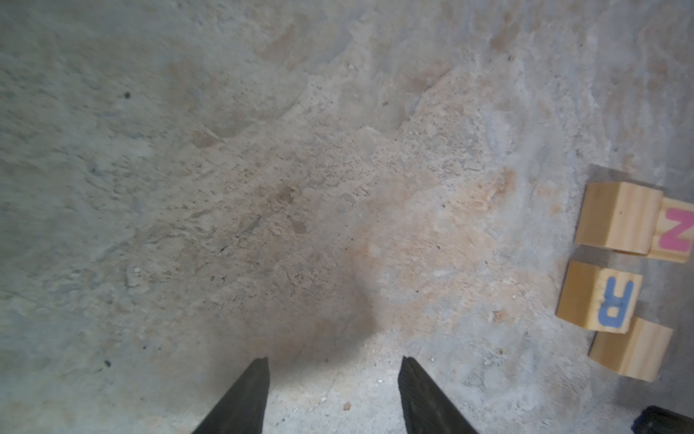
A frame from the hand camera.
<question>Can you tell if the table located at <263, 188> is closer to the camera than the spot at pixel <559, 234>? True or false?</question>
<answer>true</answer>
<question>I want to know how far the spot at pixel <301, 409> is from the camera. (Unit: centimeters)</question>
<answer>I'd say 10.9 cm.</answer>
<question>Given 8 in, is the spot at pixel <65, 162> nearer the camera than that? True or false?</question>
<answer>true</answer>
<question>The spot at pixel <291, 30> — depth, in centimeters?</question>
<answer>The spot at pixel <291, 30> sits about 9.2 cm away.</answer>
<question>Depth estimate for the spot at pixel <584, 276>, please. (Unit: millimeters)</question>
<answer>About 124 mm.</answer>
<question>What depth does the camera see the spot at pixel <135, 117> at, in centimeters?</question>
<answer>Depth: 8.5 cm.</answer>
